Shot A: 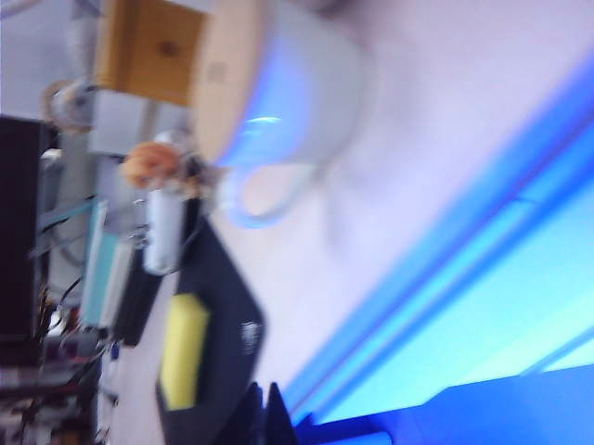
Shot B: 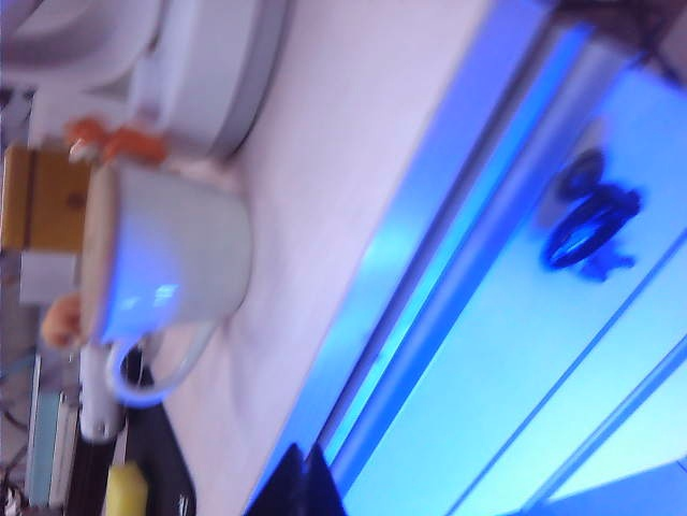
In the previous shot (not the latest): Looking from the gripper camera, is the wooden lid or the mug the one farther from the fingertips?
the wooden lid
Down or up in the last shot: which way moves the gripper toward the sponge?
down
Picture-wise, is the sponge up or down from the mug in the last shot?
down
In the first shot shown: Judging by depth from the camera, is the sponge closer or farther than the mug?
farther
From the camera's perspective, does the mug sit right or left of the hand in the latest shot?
left
